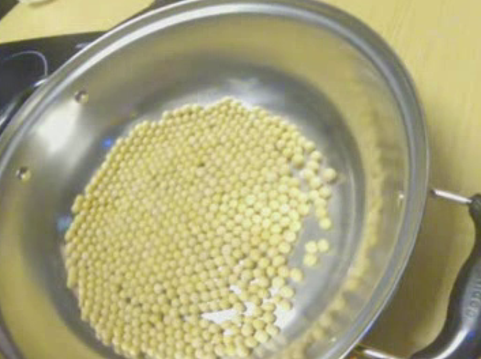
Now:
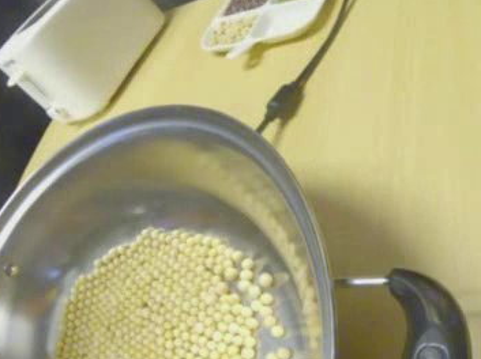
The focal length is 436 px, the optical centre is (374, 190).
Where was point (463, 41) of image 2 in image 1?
out of view
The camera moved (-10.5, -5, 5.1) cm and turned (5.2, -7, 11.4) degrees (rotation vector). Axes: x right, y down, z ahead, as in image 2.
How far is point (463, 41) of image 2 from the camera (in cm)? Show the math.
Same point in image 1: out of view, so can't triangulate
Depth: about 35.9 cm
